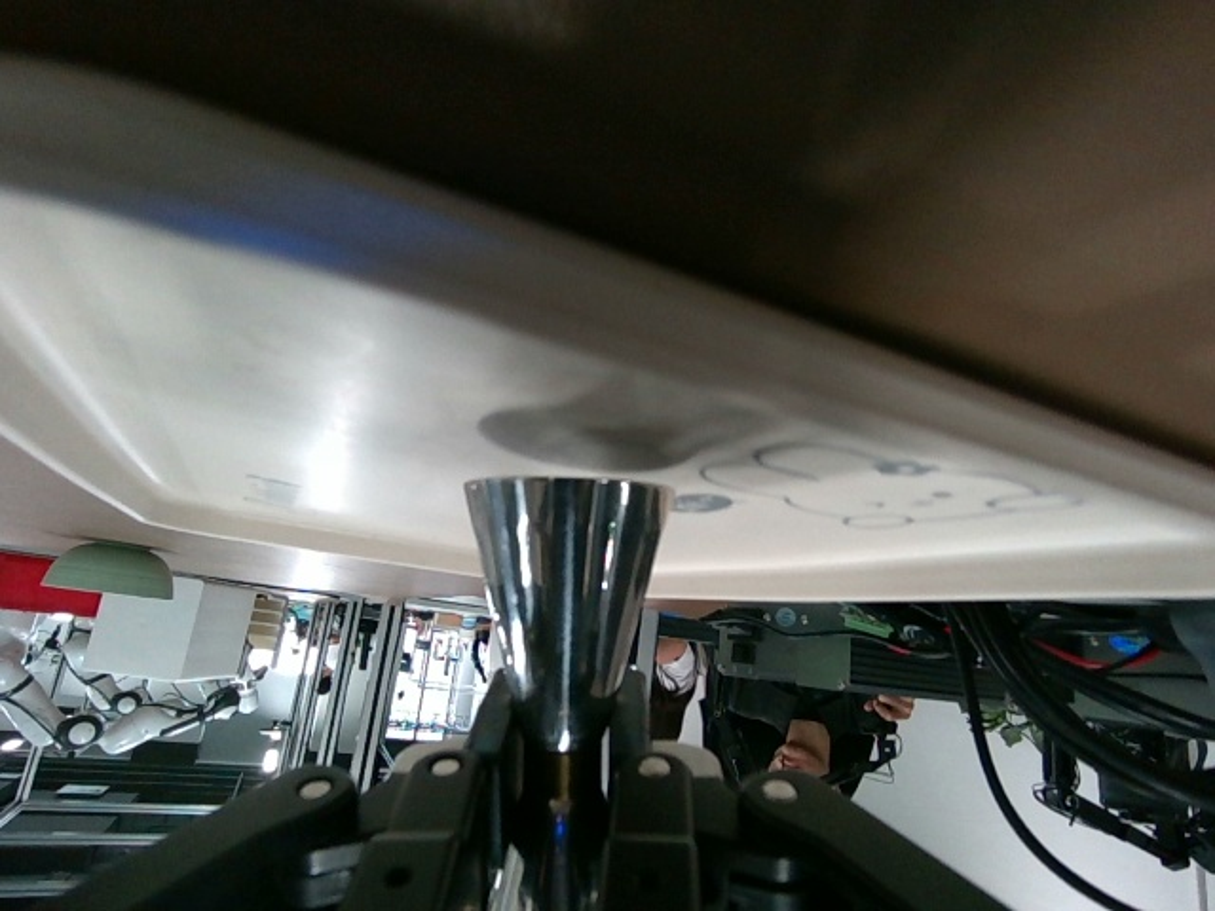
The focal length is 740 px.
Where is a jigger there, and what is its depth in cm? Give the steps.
Position in the image: (566, 545)
Endpoints: (568, 479), (568, 752)
Apparent size = 752 - 479 = 273 px
Real size ≈ 4.8 cm
Distance = focal length * real size / apparent size = 740 * 4.8 / 273 = 13.0 cm
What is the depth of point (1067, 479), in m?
0.101
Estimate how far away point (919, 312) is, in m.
0.081
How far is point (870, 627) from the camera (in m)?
0.402
